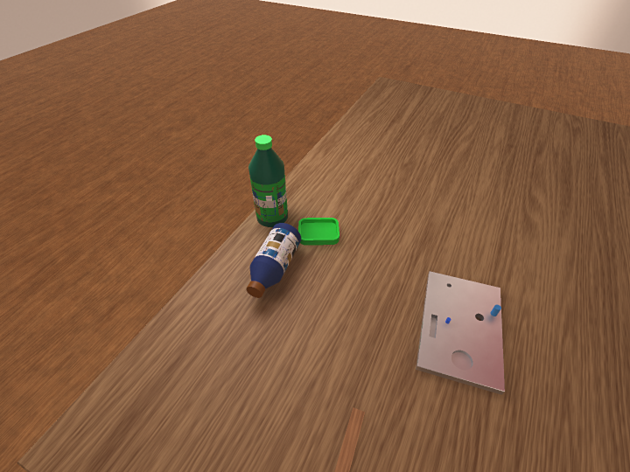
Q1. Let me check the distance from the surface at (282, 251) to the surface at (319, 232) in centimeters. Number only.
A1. 13.0

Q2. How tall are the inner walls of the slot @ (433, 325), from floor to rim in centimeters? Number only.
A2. 0.9

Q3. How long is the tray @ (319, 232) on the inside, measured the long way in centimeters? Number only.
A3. 7.5

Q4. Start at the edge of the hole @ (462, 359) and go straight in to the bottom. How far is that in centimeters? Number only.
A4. 0.6

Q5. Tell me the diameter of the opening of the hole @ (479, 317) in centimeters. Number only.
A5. 1.4

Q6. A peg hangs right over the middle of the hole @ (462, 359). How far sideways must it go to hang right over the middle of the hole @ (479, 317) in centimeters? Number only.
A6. 9.0

